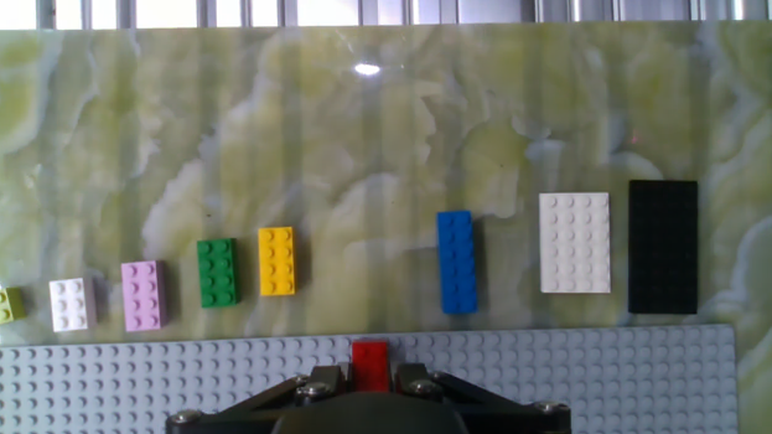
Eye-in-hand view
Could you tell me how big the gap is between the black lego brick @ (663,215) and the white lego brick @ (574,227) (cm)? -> 1.0
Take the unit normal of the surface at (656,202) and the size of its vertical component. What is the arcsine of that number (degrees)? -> 89
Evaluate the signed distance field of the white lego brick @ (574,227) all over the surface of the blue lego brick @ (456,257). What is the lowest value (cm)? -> 3.2
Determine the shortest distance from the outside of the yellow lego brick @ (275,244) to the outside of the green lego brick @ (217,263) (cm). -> 1.0
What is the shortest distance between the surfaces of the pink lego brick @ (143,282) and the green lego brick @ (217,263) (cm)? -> 1.6
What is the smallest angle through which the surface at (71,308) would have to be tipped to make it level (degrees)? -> 3
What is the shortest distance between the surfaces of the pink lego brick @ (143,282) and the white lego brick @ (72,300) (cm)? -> 1.8
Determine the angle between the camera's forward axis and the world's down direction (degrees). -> 2
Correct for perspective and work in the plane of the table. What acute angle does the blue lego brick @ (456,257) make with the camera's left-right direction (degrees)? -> 86
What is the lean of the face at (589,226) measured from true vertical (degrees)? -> 88
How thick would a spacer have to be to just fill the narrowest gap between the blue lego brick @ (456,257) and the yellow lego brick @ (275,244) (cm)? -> 6.8
